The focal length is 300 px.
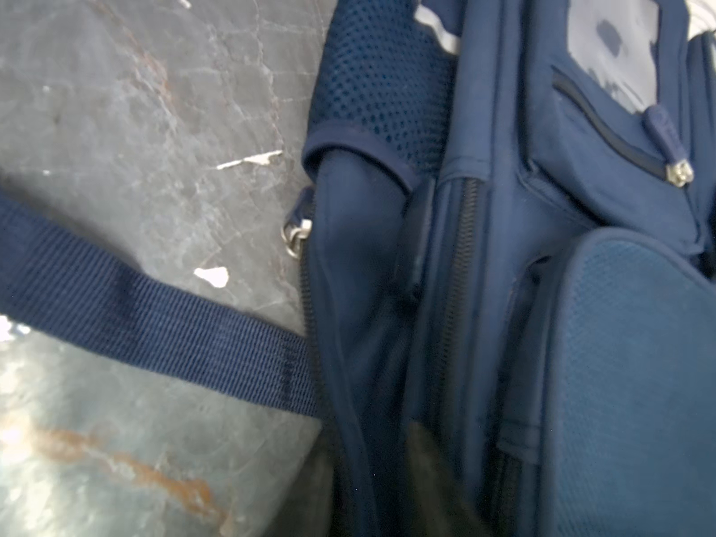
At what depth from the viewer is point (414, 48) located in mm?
107

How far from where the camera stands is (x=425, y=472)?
0.069 m

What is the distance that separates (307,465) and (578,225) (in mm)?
129

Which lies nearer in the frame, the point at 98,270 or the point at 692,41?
the point at 98,270

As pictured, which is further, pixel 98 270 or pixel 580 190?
pixel 580 190

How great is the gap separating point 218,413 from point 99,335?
41mm

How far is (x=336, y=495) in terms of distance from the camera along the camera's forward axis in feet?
0.252

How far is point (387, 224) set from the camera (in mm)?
105

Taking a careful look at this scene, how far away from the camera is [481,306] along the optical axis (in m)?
0.089

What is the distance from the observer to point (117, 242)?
0.315 feet

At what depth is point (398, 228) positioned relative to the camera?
0.349 feet

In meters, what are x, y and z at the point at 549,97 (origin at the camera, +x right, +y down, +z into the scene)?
(0.074, -0.062, 0.111)

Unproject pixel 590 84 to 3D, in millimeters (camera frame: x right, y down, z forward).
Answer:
(105, -78, 129)

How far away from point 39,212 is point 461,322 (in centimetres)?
12.5

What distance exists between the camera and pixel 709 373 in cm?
11.6

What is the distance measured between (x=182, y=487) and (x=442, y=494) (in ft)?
0.264

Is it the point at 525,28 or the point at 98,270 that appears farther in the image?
the point at 525,28

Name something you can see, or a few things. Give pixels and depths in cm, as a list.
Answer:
- loose strap (114, 303): 9.3 cm
